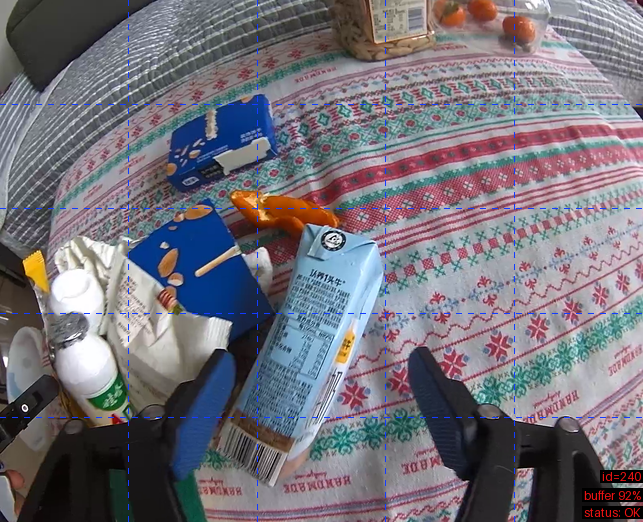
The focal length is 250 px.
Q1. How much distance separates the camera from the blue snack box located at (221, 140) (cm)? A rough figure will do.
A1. I'd estimate 20 cm.

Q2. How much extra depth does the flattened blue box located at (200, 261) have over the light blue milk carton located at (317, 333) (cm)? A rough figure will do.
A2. by 4 cm

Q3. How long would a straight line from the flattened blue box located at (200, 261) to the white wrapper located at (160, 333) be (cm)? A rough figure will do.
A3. My estimate is 5 cm.

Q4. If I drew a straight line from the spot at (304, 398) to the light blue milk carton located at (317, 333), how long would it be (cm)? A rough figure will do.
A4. I'd say 3 cm.

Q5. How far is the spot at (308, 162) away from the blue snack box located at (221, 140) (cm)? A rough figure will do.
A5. About 7 cm.

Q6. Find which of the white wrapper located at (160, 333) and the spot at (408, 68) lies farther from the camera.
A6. The spot at (408, 68), by depth.

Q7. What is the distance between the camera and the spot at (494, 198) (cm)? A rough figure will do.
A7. 16 cm.

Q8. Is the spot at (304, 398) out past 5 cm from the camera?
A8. yes

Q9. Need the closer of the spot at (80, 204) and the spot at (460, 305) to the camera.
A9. Pretty sure it's the spot at (460, 305).

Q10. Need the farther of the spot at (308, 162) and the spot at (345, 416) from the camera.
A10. Farther: the spot at (308, 162)

